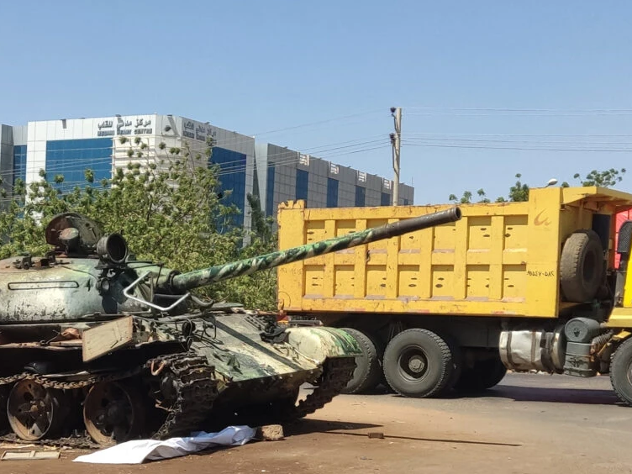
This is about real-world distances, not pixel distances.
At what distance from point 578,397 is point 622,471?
28.0ft

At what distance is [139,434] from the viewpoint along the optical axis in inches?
447

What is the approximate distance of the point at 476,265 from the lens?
17033 millimetres

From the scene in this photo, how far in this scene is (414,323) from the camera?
705 inches

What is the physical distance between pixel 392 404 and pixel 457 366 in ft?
5.23

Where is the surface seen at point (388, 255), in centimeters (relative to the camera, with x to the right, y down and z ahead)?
(118, 30, 1797)

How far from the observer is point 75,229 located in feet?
45.6

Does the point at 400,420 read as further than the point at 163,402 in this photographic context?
Yes

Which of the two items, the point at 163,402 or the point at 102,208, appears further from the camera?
the point at 102,208

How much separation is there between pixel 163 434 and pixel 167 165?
31286 millimetres

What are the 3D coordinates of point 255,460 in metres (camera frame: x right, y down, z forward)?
(-0.59, 2.16, 10.57)

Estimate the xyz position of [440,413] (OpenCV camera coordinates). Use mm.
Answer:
(1715, 2422, 15109)

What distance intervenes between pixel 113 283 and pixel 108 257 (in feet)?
1.04

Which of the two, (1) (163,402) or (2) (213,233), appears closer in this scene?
(1) (163,402)

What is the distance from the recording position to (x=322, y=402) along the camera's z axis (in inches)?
534

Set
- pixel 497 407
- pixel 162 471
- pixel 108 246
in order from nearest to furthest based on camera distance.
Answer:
pixel 162 471
pixel 108 246
pixel 497 407

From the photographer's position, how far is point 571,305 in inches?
655

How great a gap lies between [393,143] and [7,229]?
12.5 meters

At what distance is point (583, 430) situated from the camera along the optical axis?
12.9 metres

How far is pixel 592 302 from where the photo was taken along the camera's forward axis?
16881 millimetres

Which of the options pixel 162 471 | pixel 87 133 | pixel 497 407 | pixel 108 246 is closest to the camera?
pixel 162 471

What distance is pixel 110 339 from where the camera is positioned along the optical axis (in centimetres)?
1111

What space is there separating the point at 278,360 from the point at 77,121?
67.2m
